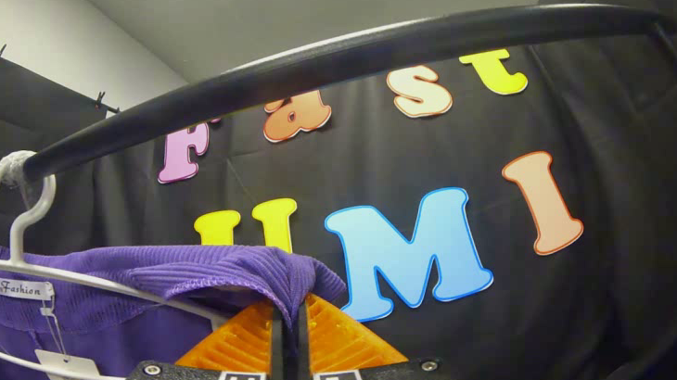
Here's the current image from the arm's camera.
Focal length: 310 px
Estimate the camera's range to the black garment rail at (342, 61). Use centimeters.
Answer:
8.8 centimeters
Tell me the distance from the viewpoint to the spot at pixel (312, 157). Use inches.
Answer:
30.0 inches
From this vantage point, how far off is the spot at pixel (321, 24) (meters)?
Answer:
1.976 meters
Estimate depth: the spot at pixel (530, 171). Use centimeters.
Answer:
60.5 centimeters
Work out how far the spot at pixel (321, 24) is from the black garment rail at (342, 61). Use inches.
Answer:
92.5 inches
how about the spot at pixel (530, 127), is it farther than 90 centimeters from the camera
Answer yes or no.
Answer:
no
